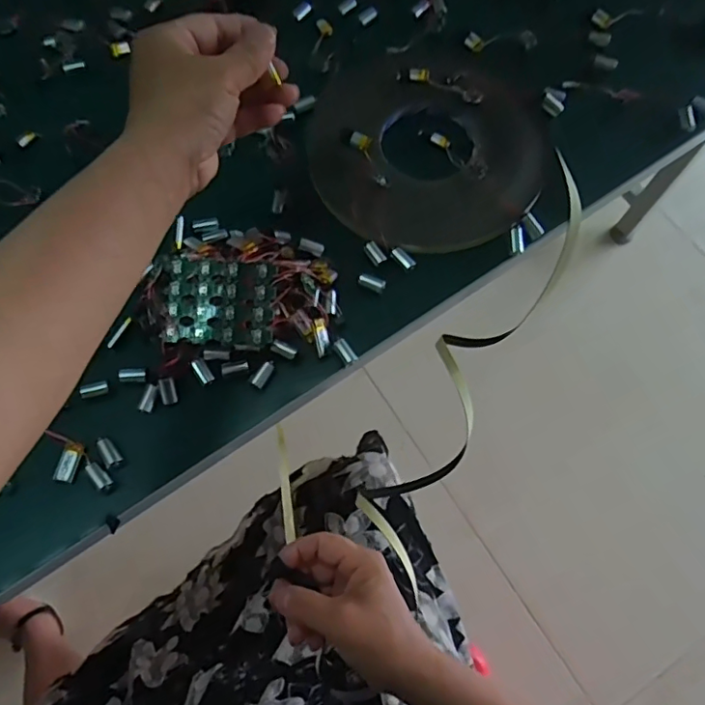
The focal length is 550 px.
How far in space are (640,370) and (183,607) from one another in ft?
3.762

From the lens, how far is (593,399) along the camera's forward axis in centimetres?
141.6

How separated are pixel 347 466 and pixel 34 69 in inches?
19.44

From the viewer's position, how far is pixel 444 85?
0.459 metres

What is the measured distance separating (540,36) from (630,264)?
92.6 centimetres

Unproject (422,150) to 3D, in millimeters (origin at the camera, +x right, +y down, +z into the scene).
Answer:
(57, -164, 449)

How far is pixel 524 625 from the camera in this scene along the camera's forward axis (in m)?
0.992

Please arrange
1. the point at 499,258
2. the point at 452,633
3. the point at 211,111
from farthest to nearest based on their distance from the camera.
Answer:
the point at 452,633, the point at 499,258, the point at 211,111

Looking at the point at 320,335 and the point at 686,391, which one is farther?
the point at 686,391

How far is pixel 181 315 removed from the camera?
37.9 centimetres

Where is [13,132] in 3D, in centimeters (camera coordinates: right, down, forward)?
(-28.2, -18.2, 46.0)

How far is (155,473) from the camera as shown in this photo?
1.224 ft

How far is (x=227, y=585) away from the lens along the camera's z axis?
2.330 ft

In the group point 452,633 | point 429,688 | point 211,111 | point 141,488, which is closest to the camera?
point 211,111

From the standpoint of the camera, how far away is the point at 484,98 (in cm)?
45.6

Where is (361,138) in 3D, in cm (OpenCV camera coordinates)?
(0.7, -16.9, 43.7)

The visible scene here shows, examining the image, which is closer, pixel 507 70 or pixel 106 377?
pixel 106 377

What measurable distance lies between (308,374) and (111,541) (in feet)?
2.666

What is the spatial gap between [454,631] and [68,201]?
526 millimetres

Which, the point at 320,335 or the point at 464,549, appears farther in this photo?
the point at 464,549

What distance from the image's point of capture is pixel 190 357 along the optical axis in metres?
0.382

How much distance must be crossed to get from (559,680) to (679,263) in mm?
884

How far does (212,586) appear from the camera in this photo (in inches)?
28.36
